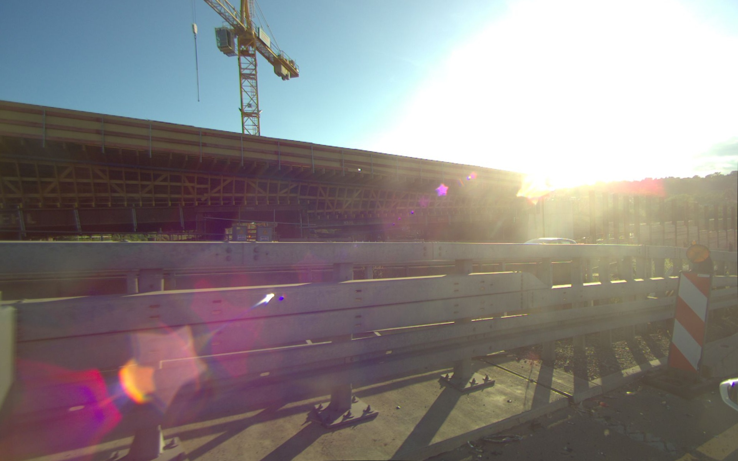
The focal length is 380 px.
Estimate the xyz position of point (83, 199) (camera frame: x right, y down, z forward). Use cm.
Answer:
(-1428, -163, 1873)

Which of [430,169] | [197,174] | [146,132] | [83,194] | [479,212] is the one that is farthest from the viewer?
[479,212]

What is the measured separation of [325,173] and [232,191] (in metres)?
5.03

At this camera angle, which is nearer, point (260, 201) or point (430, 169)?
point (260, 201)

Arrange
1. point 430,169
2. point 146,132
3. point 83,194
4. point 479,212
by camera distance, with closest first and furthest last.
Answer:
point 146,132 → point 83,194 → point 430,169 → point 479,212

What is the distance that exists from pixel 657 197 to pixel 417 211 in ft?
105

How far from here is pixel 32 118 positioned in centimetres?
1410

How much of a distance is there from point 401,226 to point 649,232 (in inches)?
1247

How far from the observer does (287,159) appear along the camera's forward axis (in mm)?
19172

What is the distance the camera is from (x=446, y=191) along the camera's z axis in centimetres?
2750

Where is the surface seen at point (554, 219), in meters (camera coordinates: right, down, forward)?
(15.89, -1.12, 32.90)

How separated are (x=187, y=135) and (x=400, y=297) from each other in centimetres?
1688

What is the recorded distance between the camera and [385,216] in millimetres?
25622

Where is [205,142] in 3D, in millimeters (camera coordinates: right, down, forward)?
(-7574, -3971, 17176)

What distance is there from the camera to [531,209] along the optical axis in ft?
103

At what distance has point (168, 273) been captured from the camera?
235 centimetres

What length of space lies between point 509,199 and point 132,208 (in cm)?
2811

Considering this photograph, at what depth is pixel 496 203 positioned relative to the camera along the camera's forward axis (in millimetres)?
30662

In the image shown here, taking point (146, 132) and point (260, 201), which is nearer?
point (146, 132)

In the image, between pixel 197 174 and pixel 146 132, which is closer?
pixel 146 132

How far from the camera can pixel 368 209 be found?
83.1 feet

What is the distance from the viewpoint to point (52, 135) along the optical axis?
14351 mm

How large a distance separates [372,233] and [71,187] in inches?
770
